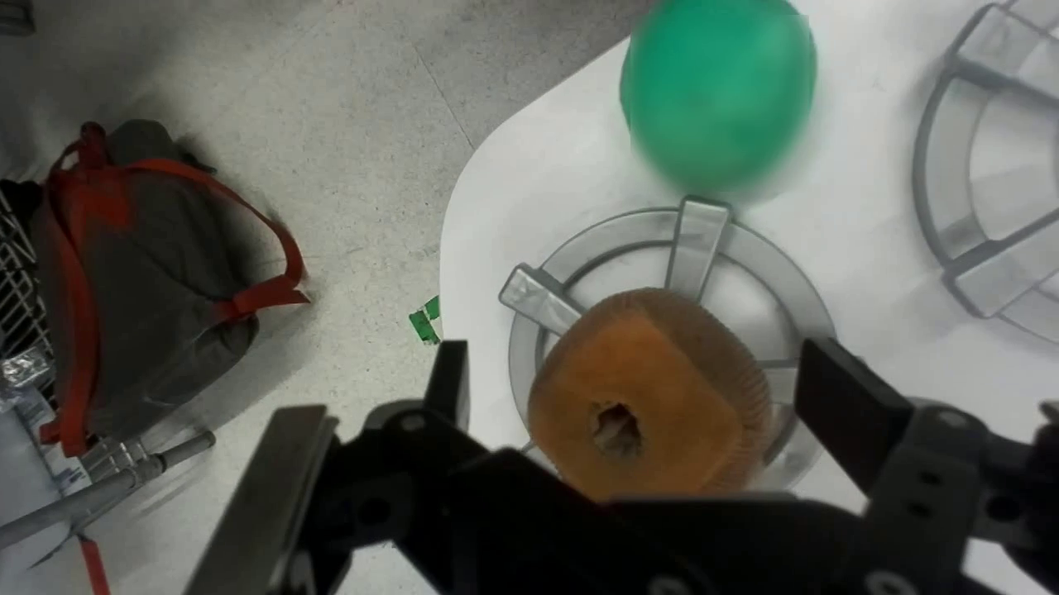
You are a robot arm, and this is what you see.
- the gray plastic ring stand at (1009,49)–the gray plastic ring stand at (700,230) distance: 10.2 cm
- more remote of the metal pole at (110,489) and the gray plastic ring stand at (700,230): the metal pole
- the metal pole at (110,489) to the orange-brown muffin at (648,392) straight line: 90.8 cm
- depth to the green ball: 17.7 cm
